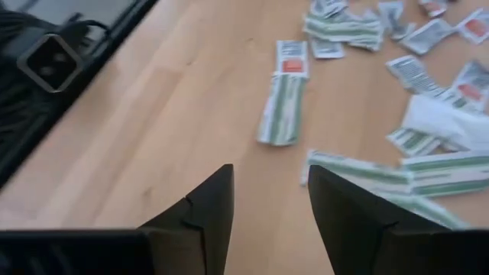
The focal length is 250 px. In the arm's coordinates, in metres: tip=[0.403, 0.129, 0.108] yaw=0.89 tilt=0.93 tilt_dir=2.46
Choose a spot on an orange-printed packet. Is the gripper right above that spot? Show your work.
Orange-printed packet: at (472, 27)
Spot straight below the gripper: (257, 231)
Error right in the picture ≈ 0.253 m
Error up in the picture ≈ 0.219 m
Picture right, in the arm's axes = (cos(yaw), sin(yaw)) = (cos(0.89), sin(0.89)) = (0.629, 0.777)
Picture up, in the arm's axes = (-sin(yaw), cos(yaw)) = (-0.777, 0.629)
Move = error right * picture right + error up * picture up = 0.253 * (0.629, 0.777) + 0.219 * (-0.777, 0.629) = (-0.011, 0.334) m
Target = tip + move = (0.403, 0.129) + (-0.011, 0.334) = (0.392, 0.463) m
Distance to move = sqrt((-0.011)^2 + 0.334^2) = 0.334 m
Lined up (within 0.02 m)? 0.334 >= 0.02, so no
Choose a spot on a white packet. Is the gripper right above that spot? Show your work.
White packet: at (293, 62)
Spot straight below the gripper: (257, 231)
Error right in the picture ≈ 0.042 m
Error up in the picture ≈ 0.173 m
Picture right, in the arm's axes = (cos(yaw), sin(yaw)) = (cos(0.89), sin(0.89)) = (0.629, 0.777)
Picture up, in the arm's axes = (-sin(yaw), cos(yaw)) = (-0.777, 0.629)
Move = error right * picture right + error up * picture up = 0.042 * (0.629, 0.777) + 0.173 * (-0.777, 0.629) = (-0.108, 0.141) m
Target = tip + move = (0.403, 0.129) + (-0.108, 0.141) = (0.295, 0.270) m
Distance to move = sqrt((-0.108)^2 + 0.141^2) = 0.178 m
Lined up (within 0.02 m)? 0.178 >= 0.02, so no
